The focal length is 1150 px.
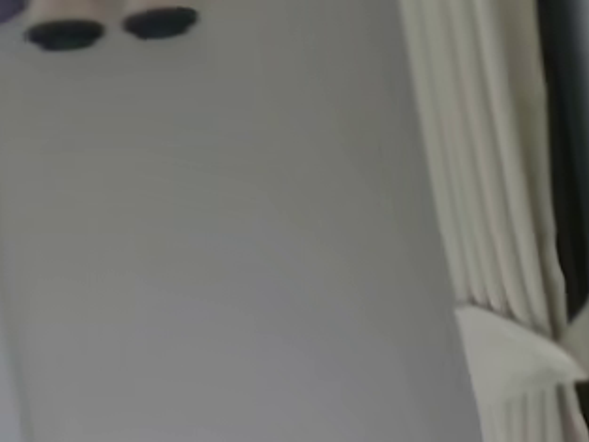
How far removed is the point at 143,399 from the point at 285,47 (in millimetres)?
375

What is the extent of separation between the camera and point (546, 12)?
0.911 meters

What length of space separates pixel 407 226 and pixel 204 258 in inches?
8.09

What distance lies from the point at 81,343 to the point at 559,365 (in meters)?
0.483

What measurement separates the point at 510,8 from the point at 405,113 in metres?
0.302

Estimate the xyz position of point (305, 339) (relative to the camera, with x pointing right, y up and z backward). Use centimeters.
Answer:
(1.1, -11.9, -115.7)

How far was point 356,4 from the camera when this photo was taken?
116.0 cm

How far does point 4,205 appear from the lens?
114.8cm

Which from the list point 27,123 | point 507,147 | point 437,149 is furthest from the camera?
point 27,123

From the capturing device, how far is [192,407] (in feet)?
3.780

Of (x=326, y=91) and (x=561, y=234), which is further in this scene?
(x=326, y=91)

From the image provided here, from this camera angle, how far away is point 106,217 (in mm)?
1152

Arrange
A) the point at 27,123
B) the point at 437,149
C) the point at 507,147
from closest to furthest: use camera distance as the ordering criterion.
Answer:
the point at 507,147 < the point at 437,149 < the point at 27,123

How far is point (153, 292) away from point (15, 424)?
179mm

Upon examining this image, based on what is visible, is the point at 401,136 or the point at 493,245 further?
the point at 401,136

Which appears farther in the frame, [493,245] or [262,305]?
[262,305]

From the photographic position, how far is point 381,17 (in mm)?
1161

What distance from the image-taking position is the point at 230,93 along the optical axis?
115.7 centimetres

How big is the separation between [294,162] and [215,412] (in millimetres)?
260

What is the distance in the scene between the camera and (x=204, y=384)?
1153 mm

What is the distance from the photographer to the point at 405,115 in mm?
1161

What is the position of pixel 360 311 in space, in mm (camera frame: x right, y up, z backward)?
(66, -91, -1158)

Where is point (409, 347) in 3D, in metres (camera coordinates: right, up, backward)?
(0.116, -0.128, -1.159)
